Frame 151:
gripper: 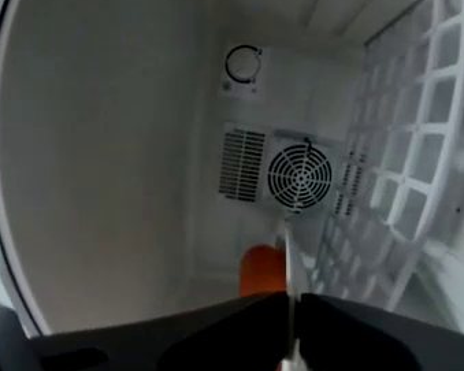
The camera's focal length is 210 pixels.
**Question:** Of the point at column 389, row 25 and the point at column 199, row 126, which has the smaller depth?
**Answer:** The point at column 389, row 25.

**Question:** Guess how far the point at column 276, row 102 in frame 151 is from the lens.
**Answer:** 22.2 cm.

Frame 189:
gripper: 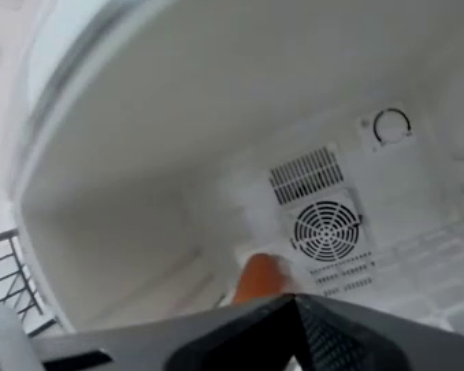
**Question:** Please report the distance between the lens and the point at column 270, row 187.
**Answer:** 25.2 cm.

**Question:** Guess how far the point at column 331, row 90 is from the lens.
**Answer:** 16.7 cm.

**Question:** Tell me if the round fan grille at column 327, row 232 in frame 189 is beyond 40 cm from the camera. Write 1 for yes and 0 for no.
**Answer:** 0

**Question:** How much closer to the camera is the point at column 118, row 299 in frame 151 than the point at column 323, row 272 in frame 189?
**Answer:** 5.7 cm.

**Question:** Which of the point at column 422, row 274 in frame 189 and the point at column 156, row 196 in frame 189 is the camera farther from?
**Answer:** The point at column 156, row 196 in frame 189.

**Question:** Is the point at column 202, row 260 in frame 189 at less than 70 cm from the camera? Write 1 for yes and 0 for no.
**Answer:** 1

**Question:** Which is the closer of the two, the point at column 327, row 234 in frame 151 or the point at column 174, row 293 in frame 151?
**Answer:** The point at column 327, row 234 in frame 151.

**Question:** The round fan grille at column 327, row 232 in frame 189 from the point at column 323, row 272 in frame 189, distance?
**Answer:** 5.2 cm.

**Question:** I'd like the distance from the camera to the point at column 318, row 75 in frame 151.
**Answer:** 20.4 cm.

